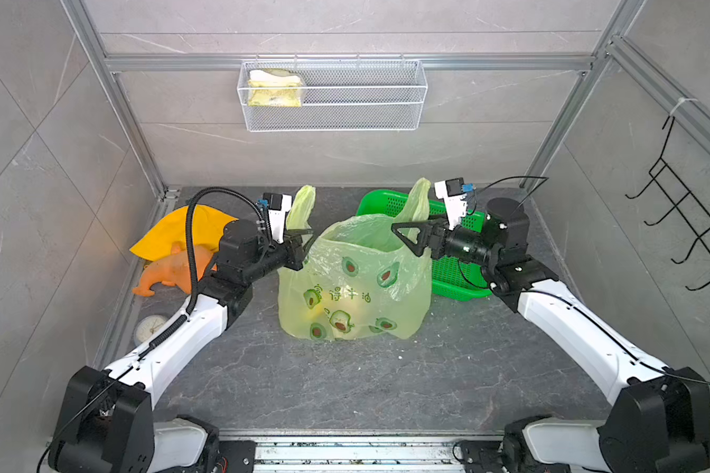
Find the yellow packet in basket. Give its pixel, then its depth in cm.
(277, 92), 88.4 cm
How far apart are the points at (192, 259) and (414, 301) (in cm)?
41.4
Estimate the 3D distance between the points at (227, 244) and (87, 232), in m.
0.506
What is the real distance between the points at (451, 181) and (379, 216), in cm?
20.1
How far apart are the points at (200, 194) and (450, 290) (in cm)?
58.9
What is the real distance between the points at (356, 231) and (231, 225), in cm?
31.4
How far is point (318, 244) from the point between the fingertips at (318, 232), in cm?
2.5
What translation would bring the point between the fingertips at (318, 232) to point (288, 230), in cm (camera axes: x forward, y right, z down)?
-5.5, -5.7, -0.5
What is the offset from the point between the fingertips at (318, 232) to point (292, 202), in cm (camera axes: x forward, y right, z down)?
-7.2, -4.6, -5.9
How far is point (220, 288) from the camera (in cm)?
61.7
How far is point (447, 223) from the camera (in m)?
0.693
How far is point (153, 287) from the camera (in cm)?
99.9
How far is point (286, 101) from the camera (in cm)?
87.7
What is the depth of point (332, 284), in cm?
79.1
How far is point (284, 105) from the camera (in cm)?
88.6
